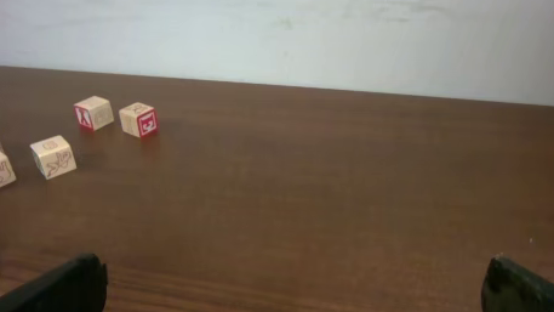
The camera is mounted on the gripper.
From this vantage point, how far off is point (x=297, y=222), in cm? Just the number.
36.2
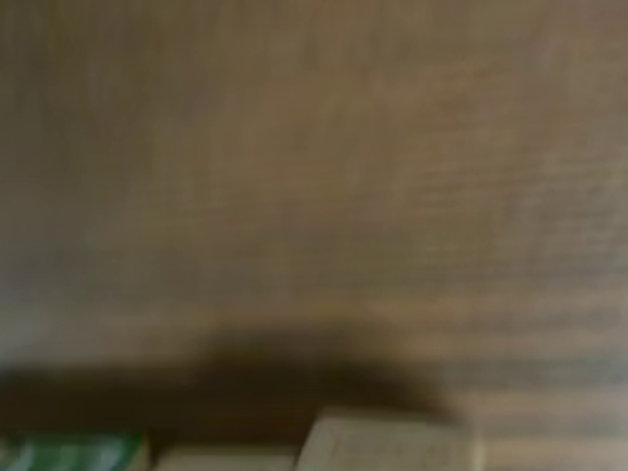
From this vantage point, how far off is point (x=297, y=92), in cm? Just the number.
14.5
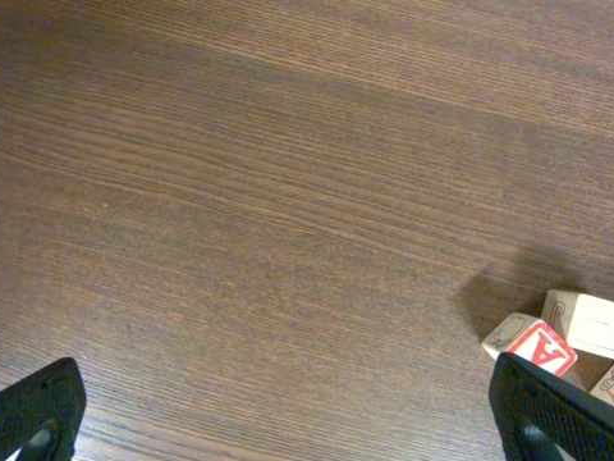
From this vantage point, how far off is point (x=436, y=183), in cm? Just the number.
27.2
